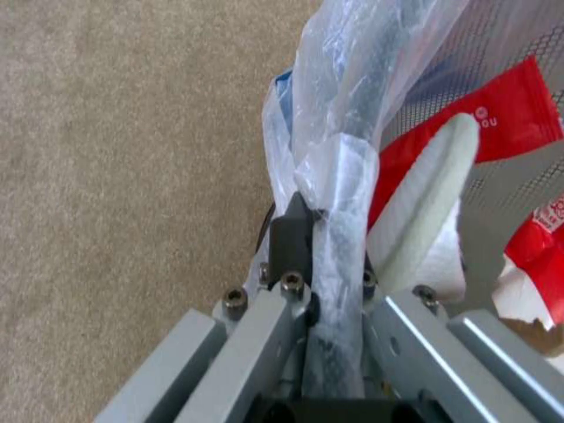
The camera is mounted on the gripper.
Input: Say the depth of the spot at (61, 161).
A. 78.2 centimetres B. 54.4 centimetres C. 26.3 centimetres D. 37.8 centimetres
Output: D
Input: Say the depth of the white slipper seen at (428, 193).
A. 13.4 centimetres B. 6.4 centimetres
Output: A
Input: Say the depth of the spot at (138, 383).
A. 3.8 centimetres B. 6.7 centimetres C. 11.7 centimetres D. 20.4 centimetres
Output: B
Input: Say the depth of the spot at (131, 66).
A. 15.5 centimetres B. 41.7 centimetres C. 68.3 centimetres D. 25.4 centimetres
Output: B
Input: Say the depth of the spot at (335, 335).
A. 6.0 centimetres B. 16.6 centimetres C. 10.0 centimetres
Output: C
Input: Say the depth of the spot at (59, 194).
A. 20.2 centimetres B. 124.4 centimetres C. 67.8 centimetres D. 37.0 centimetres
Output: D
